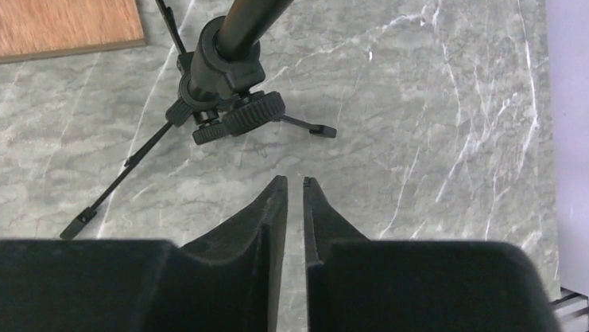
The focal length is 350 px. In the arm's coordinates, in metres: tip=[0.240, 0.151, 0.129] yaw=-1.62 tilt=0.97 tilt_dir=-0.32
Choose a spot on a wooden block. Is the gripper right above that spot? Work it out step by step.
Wooden block: at (52, 7)
Going straight down, the gripper lands at: (241, 172)
Gap right in the image ≈ -0.120 m
Gap up in the image ≈ 0.102 m
Image right, in the arm's axes = (cos(yaw), sin(yaw)) = (cos(-1.62), sin(-1.62)) = (-0.049, -0.999)
Image up, in the arm's axes = (-sin(yaw), cos(yaw)) = (0.999, -0.049)
Move = gap right × image right + gap up × image up = -0.120 × (-0.049, -0.999) + 0.102 × (0.999, -0.049) = (0.108, 0.115) m
Goal = tip + move = (0.240, 0.151) + (0.108, 0.115) = (0.348, 0.266) m
Length of the move = √(0.108² + 0.115²) = 0.158 m
Lined up (within 0.02 m)? 0.158 ≥ 0.02, so no
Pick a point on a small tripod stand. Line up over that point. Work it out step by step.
Small tripod stand: at (220, 68)
Going straight down, the gripper lands at: (241, 172)
Gap right in the image ≈ -0.036 m
Gap up in the image ≈ 0.038 m
Image right, in the arm's axes = (cos(yaw), sin(yaw)) = (cos(-1.62), sin(-1.62)) = (-0.049, -0.999)
Image up, in the arm's axes = (-sin(yaw), cos(yaw)) = (0.999, -0.049)
Move = gap right × image right + gap up × image up = -0.036 × (-0.049, -0.999) + 0.038 × (0.999, -0.049) = (0.040, 0.034) m
Goal = tip + move = (0.240, 0.151) + (0.040, 0.034) = (0.280, 0.185) m
Length of the move = √(0.040² + 0.034²) = 0.052 m
Lined up already (within 0.02 m)? 0.052 ≥ 0.02, so no
